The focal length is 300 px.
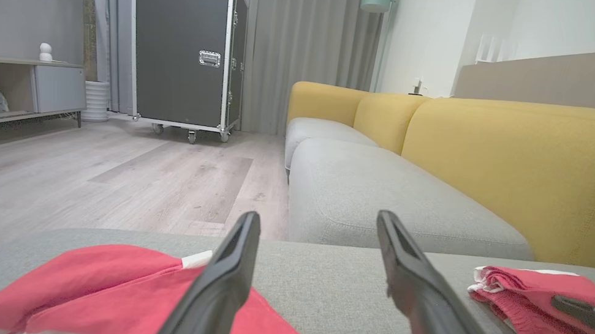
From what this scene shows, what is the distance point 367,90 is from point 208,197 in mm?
2728

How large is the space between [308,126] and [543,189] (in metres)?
1.557

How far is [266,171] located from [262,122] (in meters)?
1.669

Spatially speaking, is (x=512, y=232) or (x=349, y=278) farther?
(x=512, y=232)

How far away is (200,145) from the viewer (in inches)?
102.18

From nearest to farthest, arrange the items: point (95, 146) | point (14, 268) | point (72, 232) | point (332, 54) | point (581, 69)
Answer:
point (14, 268), point (72, 232), point (581, 69), point (95, 146), point (332, 54)

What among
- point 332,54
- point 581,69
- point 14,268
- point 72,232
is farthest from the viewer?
point 332,54

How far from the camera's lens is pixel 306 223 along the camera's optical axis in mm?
721

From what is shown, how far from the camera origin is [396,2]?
312.4cm

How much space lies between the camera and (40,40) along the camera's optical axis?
249.3cm

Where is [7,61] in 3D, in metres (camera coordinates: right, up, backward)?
(-1.678, 0.612, -1.809)

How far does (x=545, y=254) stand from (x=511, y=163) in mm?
292

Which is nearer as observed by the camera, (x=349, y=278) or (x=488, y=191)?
(x=349, y=278)

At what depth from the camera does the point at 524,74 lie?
1279mm

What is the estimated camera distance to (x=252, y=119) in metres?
3.669

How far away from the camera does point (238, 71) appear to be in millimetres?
3019

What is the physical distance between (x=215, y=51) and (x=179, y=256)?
234.5 cm

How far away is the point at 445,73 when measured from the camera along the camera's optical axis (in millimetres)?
1923

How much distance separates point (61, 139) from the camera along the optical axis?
7.020 ft

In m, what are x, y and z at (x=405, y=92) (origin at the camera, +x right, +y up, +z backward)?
(0.916, 0.630, -2.537)

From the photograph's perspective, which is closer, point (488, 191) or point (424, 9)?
point (488, 191)

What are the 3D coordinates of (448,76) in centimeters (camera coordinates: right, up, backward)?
(95.8, 57.6, -188.6)

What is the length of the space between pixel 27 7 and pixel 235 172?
203.8 centimetres
